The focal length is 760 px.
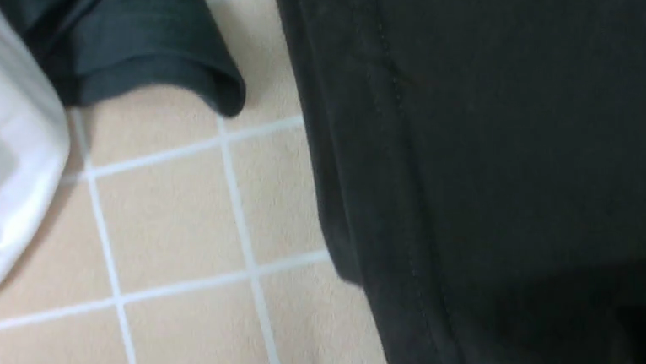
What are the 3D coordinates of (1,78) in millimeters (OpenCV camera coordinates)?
(-90, -30, 227)

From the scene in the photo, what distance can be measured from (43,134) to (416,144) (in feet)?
0.366

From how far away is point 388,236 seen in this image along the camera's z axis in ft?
0.684

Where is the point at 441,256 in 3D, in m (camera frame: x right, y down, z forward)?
(0.032, 0.020, 0.206)

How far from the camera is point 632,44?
0.624 feet

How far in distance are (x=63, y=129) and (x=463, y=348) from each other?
0.442 feet

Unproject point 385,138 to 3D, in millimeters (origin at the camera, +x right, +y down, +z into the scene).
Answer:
(17, -12, 209)

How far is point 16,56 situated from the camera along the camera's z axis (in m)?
0.229

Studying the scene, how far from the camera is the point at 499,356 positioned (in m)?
0.202

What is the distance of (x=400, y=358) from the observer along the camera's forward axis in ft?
0.688

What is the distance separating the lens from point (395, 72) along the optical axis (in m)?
0.210

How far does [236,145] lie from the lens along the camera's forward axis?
0.738ft

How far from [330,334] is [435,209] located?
0.160 ft

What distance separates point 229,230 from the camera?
8.97 inches

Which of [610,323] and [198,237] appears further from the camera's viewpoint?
[198,237]

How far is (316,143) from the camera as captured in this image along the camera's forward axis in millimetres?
217

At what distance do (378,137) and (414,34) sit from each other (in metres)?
0.030

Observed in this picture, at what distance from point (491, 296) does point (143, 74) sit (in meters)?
0.115

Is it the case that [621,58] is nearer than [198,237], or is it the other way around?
[621,58]

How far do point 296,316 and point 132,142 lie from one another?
0.072m

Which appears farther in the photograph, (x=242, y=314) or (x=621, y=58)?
(x=242, y=314)
